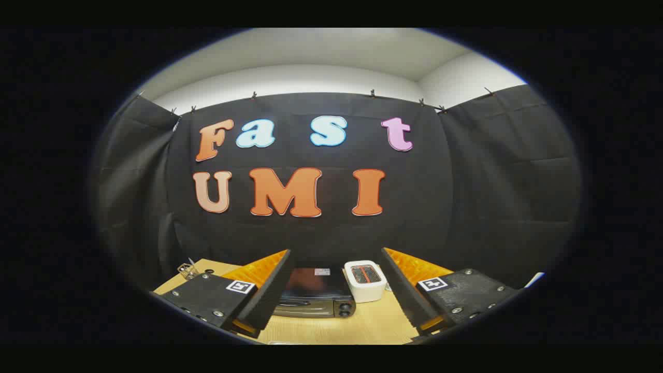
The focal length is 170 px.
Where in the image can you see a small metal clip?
[187, 270]

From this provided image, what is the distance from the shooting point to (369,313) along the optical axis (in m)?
0.46

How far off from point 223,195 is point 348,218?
753 millimetres

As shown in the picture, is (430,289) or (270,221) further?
(270,221)

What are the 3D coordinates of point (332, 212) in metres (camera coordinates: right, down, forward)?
(-0.015, 0.118, 0.899)

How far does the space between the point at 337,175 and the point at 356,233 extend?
379mm

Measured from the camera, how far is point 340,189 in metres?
0.91

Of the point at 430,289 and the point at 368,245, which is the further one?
the point at 368,245

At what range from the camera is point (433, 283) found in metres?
0.07

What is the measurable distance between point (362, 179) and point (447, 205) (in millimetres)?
643

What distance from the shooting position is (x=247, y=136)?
87.0 cm

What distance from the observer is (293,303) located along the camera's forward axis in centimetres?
41.5

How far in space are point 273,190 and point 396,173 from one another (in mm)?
703

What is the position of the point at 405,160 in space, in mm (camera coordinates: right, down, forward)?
(425, -230, 950)

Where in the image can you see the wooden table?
(362, 324)

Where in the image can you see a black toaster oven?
[316, 298]

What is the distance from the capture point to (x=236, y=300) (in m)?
0.06

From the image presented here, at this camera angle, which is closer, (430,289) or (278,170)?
(430,289)

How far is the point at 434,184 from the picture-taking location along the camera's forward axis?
97.1 centimetres

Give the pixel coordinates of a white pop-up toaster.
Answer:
(365, 281)

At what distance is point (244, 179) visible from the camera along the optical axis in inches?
34.18
